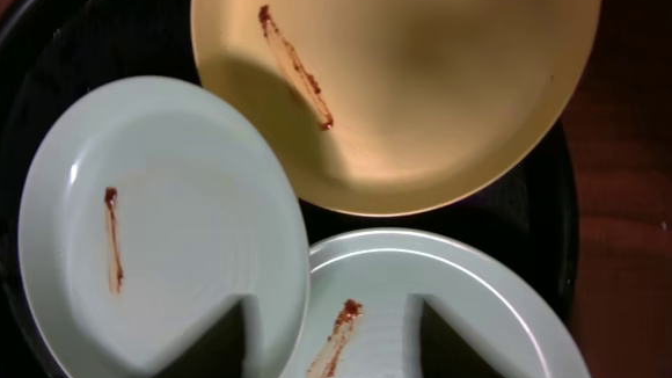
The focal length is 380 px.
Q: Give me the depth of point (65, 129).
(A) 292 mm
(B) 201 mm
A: (B)
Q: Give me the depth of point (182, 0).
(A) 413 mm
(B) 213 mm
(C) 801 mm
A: (B)
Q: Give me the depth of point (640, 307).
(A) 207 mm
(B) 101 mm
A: (A)
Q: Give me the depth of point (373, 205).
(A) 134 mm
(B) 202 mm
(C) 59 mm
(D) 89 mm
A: (B)
